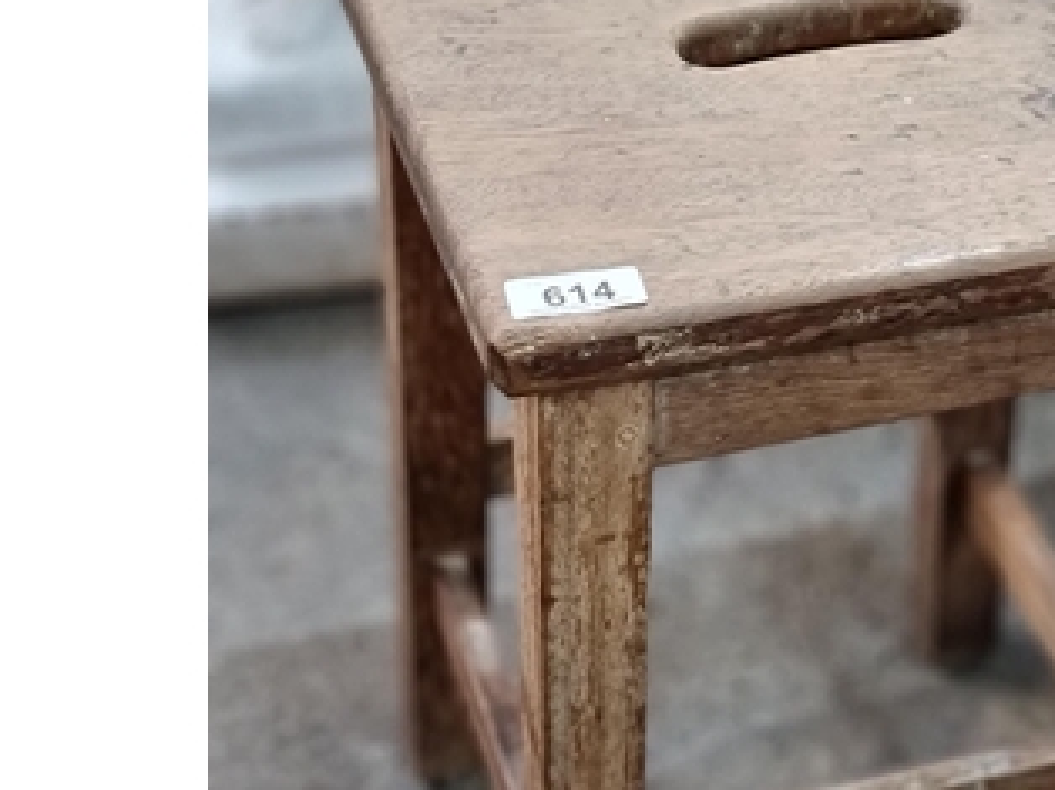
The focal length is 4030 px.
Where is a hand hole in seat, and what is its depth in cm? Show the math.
Location: (818, 25)
Edges: (677, 45), (962, 8)
Span in pixels = √((962 − 677)² + (45 − 8)²) = 287 px
Physical span ≈ 10.2 cm
Distance from the camera = focal length × physical span / span in pixels = 4030 × 10.2 / 287 = 143.2 cm
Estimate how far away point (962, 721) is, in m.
1.781
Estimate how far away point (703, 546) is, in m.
1.870
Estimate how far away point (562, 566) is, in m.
1.330
